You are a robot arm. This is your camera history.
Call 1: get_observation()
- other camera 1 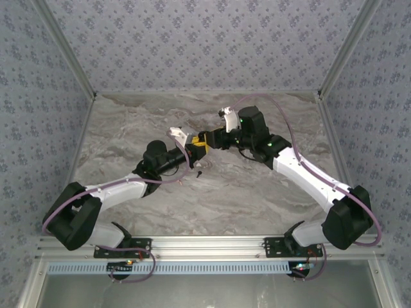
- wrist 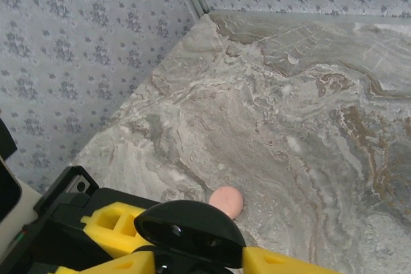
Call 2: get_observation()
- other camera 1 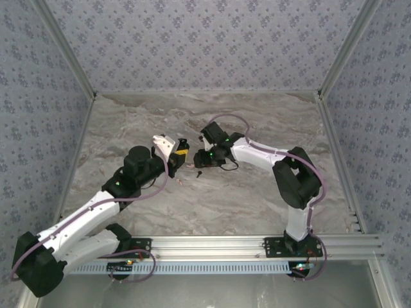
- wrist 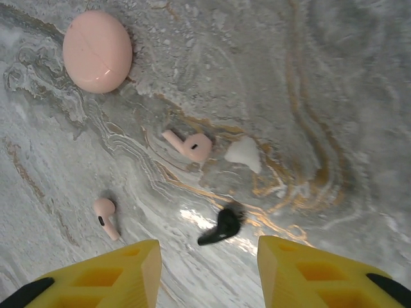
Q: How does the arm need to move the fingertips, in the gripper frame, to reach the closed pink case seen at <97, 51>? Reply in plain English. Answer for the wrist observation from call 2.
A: Relative to the jaws and in their own frame, the closed pink case seen at <97, 51> is 66 millimeters to the left, 64 millimeters up and 92 millimeters forward.
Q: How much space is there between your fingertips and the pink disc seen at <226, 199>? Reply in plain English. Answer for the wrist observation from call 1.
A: The gap between the jaw tips and the pink disc seen at <226, 199> is about 276 millimeters.
